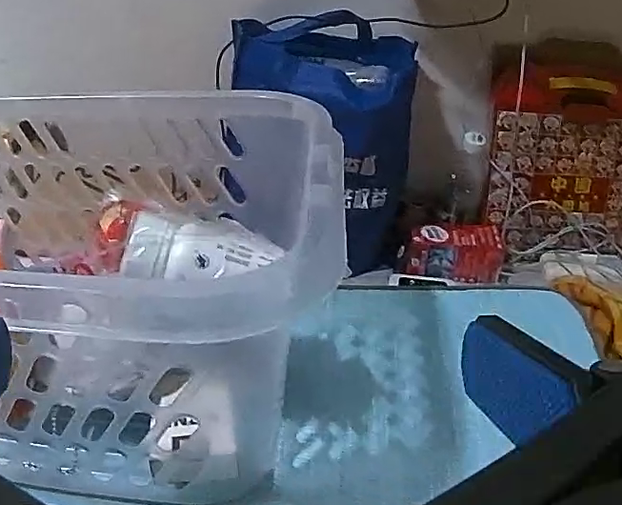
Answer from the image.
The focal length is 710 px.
Input: I need the actual distance from point <291, 9> to point <53, 291>, not the on-screen one. A rough figure will do.
Output: Roughly 85 centimeters
Input: Point <291, 9> is how far from the camera? A rough figure will do.
Output: Roughly 98 centimeters
Input: State how much farther from the camera point <475, 108> is than point <53, 291>. A rough figure will do.
Output: Roughly 81 centimeters
